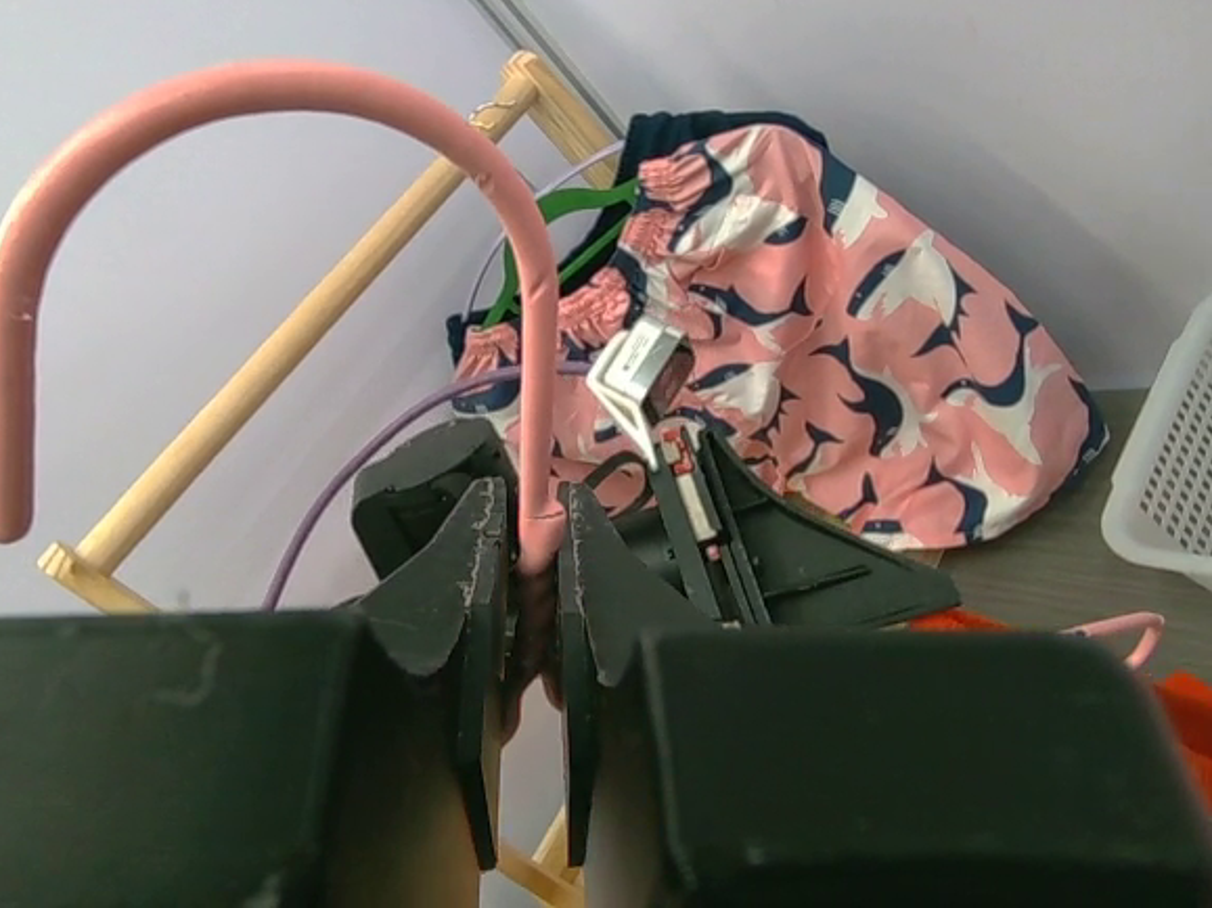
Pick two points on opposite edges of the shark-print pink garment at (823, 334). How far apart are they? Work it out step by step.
Real size ≈ 41.3 cm
Edge pixels: (633, 216), (1061, 483)
Size in pixels = √((1061 - 633)² + (483 - 216)²) = 504 px
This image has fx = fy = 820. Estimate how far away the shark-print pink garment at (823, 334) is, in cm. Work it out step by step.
Depth = focal length · real size / size in pixels = 820 · 41.3 / 504 = 67.2 cm
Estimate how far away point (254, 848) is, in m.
0.031
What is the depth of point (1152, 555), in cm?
52.3
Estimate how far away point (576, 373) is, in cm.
73.8
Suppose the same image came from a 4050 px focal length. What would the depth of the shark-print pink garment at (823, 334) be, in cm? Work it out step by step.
Depth = focal length · real size / size in pixels = 4050 · 41.3 / 504 = 331.9 cm
